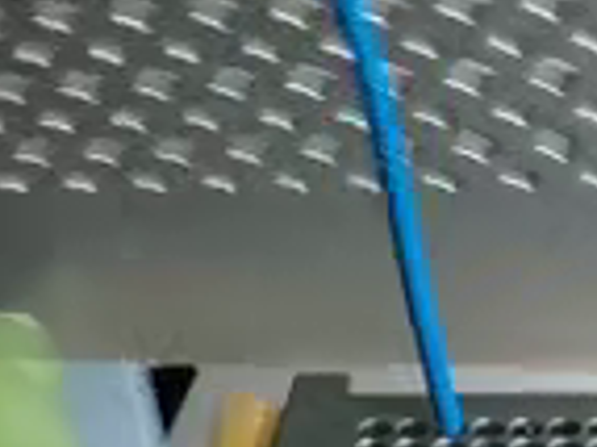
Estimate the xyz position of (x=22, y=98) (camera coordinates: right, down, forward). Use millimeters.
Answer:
(-70, -32, 338)

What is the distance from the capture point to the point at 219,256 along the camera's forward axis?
35.6 centimetres

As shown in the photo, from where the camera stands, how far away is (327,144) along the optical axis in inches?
12.69

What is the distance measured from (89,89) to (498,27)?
0.11 m

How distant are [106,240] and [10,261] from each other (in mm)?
33

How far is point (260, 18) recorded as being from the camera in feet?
1.00

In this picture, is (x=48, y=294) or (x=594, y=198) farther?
(x=48, y=294)

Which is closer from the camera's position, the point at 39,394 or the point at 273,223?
the point at 273,223

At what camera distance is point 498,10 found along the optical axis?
0.28 metres

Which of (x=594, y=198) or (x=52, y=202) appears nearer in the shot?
(x=594, y=198)

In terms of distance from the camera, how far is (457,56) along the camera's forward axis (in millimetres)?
296

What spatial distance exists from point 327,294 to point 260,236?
0.03 m

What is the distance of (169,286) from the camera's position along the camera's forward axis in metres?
0.37

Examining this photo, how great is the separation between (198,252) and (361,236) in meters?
0.05

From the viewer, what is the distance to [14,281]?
0.38 metres

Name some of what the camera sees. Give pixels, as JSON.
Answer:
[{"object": "blue cable", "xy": [369, 81]}]

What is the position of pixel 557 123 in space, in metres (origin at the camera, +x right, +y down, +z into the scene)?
(0.062, -0.024, 0.300)

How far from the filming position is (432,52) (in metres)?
0.30
